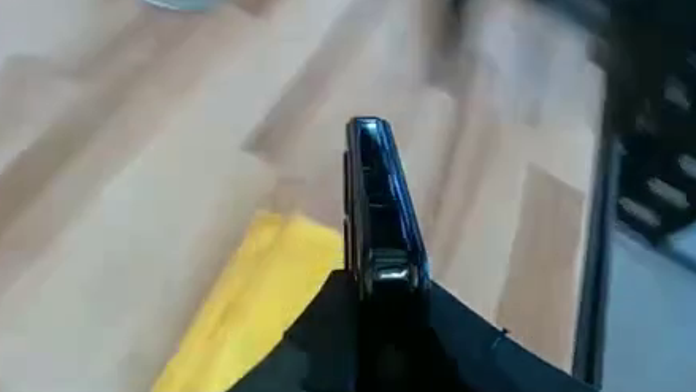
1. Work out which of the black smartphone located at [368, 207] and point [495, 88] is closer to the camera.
the black smartphone located at [368, 207]
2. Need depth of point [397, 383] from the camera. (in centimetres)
9.0cm
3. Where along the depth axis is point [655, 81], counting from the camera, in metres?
0.507m
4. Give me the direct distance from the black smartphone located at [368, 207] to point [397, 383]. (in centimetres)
3.3cm
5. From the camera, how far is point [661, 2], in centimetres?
47.4cm
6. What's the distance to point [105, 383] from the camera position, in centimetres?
21.6cm
